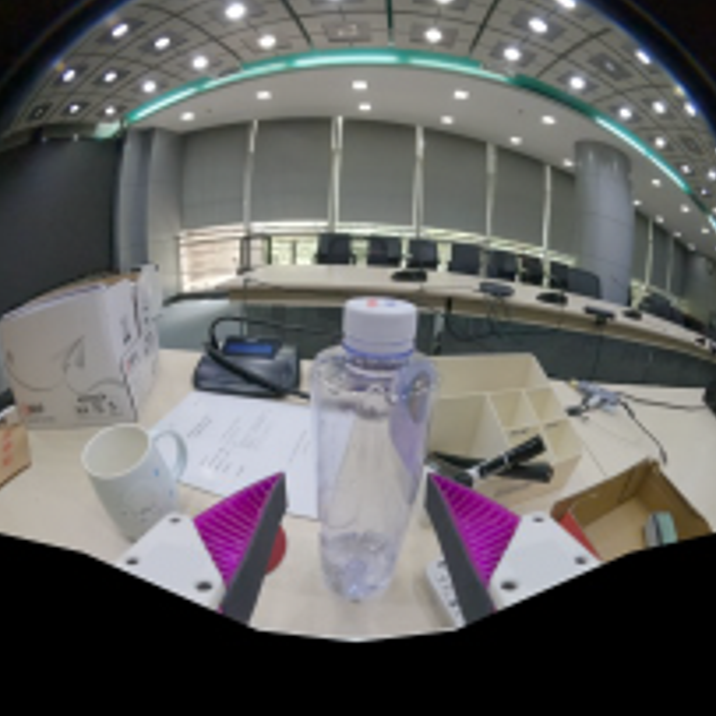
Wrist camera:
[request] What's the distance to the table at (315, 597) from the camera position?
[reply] From the lens, the table at (315, 597) is about 0.20 metres away.
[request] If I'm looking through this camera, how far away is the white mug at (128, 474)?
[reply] From the viewpoint of this photo, the white mug at (128, 474) is 0.18 metres away.
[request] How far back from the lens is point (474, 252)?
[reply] Point (474, 252) has a depth from the camera of 4.42 metres.
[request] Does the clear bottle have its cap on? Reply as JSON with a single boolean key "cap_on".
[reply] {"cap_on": true}
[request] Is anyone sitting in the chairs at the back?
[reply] No, nobody's visible there.
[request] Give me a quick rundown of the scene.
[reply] A gripper with magenta ribbed fingers is over a light tabletop, with a clear plastic bottle standing between the fingers. Around it are a pale mug, a printed sheet of paper, a white carton, a dark device with a cable, a beige divided organizer and an open brown box. Behind that is a conference room with long tables, dark chairs, closed grey blinds and lots of ceiling lights.
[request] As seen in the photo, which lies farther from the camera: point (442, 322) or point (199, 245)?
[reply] Ranking point (442, 322) and point (199, 245) by depth, the farther comes out as point (199, 245).
